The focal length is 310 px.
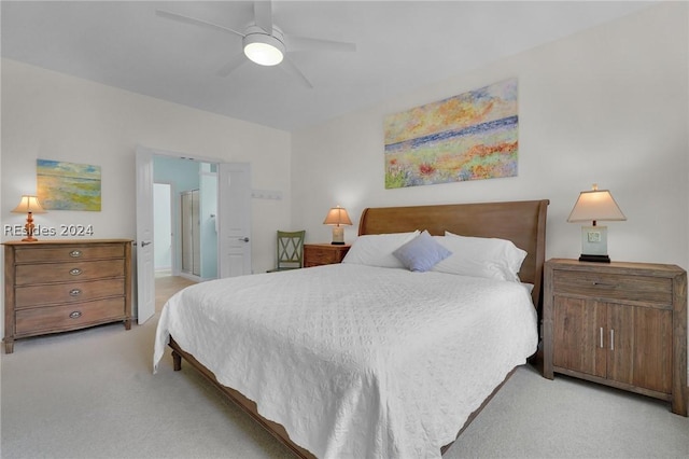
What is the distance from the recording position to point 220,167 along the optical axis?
14.8 feet

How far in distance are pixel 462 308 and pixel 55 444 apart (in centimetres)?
216

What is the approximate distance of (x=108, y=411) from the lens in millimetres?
1812

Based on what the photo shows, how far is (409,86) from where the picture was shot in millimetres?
3525

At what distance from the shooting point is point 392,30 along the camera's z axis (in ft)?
8.29

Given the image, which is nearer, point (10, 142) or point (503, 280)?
point (503, 280)

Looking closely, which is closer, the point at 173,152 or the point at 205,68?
the point at 205,68

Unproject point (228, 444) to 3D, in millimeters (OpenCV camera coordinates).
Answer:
(-582, 1080, 1539)

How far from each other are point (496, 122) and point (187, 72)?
3.19 meters

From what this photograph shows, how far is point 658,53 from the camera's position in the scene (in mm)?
2244

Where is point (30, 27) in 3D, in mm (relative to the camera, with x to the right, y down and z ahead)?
(-2562, -1648, 2498)

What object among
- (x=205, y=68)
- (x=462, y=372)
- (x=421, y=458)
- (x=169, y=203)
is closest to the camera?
(x=421, y=458)

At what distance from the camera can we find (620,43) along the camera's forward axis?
7.80 feet

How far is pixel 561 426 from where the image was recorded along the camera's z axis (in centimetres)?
168

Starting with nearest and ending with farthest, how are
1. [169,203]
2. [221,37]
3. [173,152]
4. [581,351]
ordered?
1. [581,351]
2. [221,37]
3. [173,152]
4. [169,203]

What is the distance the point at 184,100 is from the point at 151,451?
3.86 metres

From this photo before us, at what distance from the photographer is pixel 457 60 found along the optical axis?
2.98 meters

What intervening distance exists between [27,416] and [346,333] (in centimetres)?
202

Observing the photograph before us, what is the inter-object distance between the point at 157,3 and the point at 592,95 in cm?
343

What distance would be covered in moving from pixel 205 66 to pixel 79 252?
2.24m

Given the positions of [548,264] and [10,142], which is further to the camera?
[10,142]

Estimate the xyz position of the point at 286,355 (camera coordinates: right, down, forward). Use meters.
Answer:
(-0.24, 0.52, 1.26)

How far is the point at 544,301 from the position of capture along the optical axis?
2234 mm
